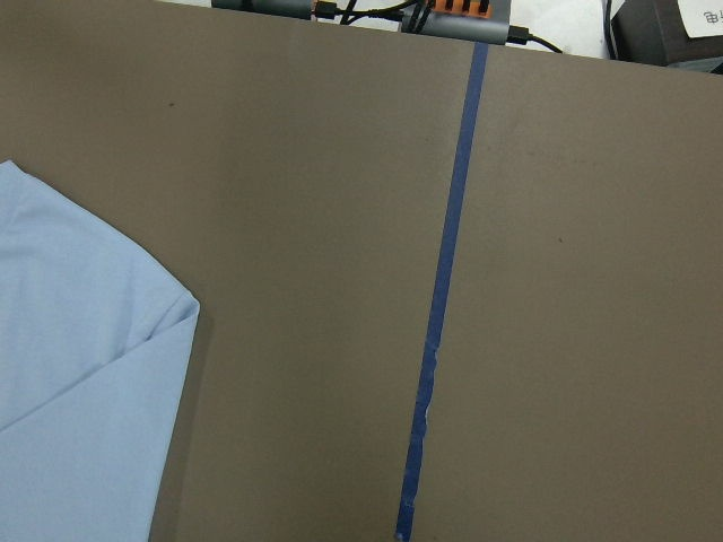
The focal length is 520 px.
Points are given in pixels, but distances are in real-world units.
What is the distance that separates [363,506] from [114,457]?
171 mm

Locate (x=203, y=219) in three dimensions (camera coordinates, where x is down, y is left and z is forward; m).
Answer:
(-0.036, 0.114, 0.374)

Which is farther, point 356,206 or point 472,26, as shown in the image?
point 472,26

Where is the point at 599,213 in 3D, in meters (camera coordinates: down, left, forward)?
(-0.039, -0.165, 0.364)

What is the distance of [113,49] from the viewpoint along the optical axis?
393 mm

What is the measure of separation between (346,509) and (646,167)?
0.313 meters

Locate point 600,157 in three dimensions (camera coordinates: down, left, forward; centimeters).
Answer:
(-7.9, -16.8, 36.9)

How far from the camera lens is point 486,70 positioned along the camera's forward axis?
380mm

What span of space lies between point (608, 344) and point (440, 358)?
0.114 meters

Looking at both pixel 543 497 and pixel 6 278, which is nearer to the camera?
pixel 543 497

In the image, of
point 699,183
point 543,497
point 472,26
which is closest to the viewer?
point 543,497

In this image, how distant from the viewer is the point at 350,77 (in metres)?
0.383

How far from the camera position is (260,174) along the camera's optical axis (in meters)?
0.376

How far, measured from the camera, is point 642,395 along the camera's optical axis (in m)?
0.347

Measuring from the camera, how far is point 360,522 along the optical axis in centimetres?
34.3

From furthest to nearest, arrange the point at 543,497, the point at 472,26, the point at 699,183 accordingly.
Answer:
the point at 472,26 → the point at 699,183 → the point at 543,497

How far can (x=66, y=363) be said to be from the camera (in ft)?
1.193

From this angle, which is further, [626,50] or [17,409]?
[626,50]

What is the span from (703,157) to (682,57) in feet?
0.334

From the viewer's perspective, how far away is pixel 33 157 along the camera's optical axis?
384mm

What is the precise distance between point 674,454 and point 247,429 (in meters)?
0.283

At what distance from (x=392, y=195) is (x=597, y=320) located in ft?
0.537

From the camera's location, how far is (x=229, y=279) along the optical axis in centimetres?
36.7
